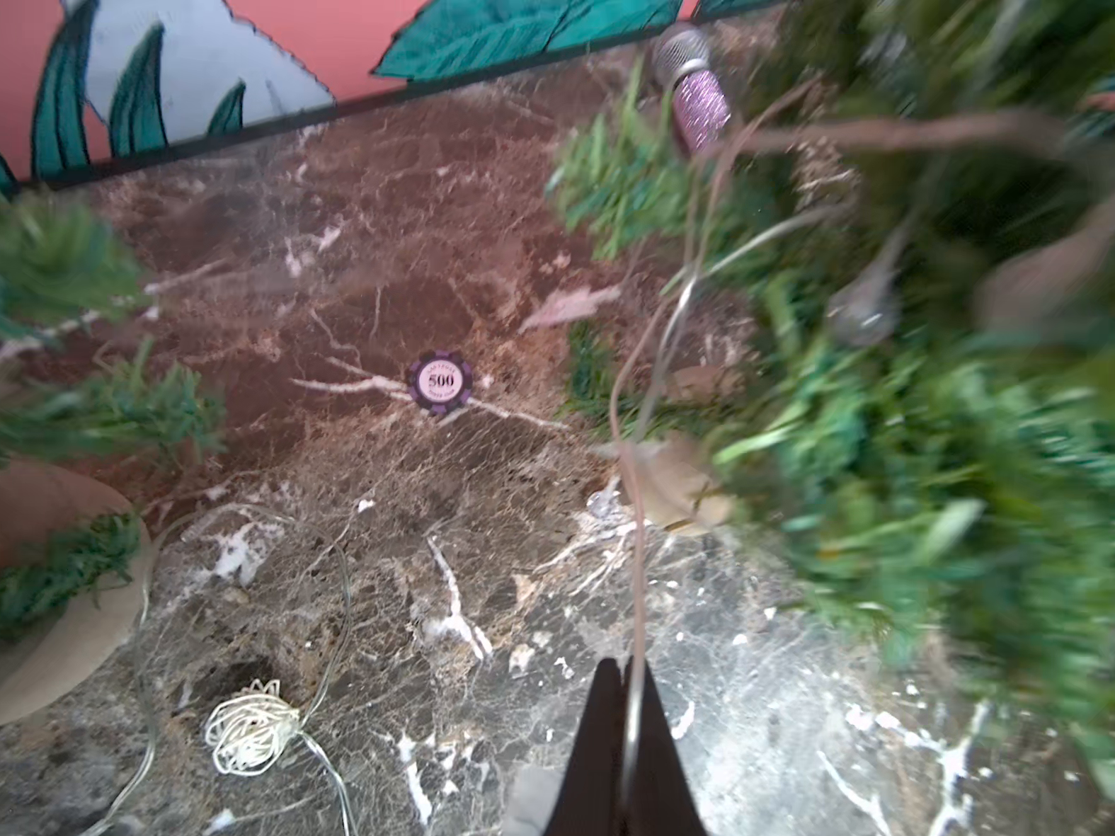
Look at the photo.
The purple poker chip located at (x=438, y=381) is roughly four centimetres across.
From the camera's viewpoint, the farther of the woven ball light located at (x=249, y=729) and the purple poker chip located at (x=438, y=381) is the purple poker chip.
